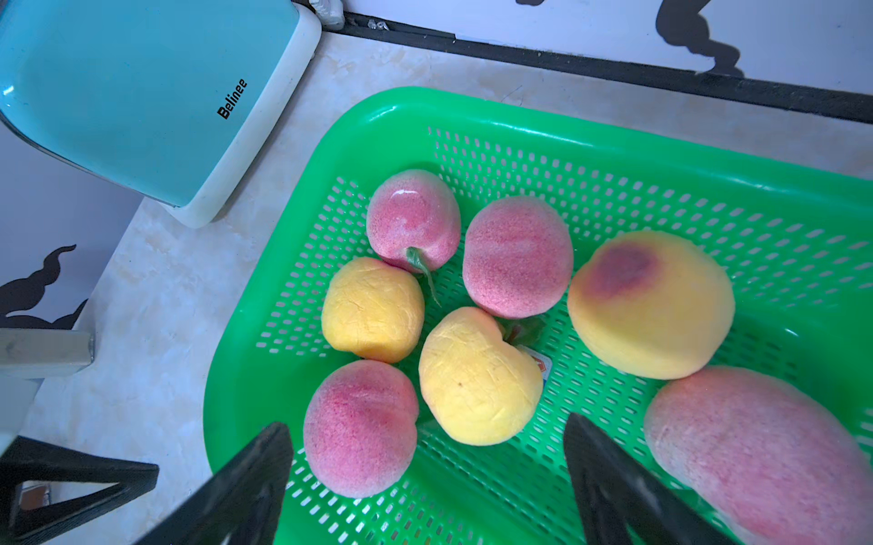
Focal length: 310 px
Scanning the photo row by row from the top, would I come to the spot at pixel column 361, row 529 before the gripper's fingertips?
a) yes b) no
b) no

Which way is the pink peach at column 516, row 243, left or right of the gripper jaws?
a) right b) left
a) right

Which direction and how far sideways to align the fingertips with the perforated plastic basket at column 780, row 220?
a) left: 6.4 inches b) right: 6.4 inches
b) right: 6.4 inches

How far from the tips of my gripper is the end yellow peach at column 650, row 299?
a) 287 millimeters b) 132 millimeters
b) 132 millimeters

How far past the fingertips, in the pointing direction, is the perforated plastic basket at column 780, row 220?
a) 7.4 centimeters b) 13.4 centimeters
a) 7.4 centimeters

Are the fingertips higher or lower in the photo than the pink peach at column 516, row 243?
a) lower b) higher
a) lower

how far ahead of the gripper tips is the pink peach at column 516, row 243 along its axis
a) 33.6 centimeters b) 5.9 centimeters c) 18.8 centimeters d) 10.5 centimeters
d) 10.5 centimeters

